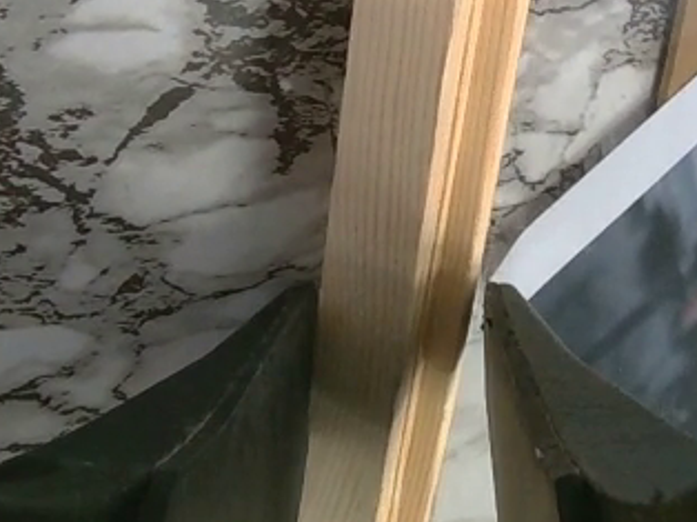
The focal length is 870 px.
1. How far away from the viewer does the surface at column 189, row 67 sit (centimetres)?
12.3 centimetres
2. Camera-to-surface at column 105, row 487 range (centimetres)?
6.9 centimetres
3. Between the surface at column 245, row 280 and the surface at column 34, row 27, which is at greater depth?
the surface at column 245, row 280
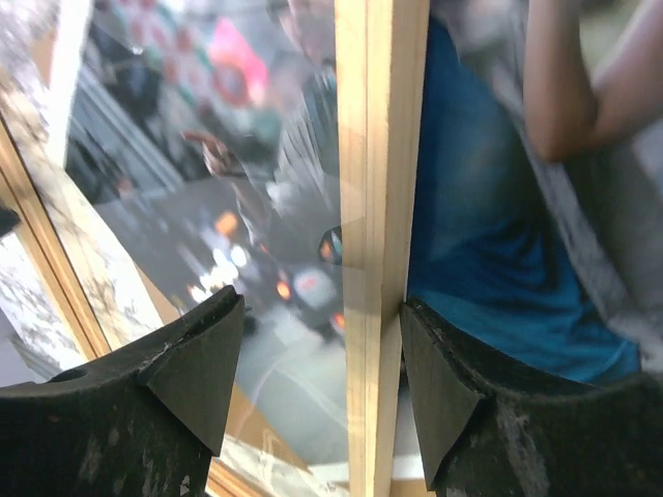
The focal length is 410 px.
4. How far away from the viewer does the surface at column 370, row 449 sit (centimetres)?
20.5 centimetres
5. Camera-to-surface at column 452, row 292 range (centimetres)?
15.1 centimetres
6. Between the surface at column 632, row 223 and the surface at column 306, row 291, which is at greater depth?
the surface at column 306, row 291
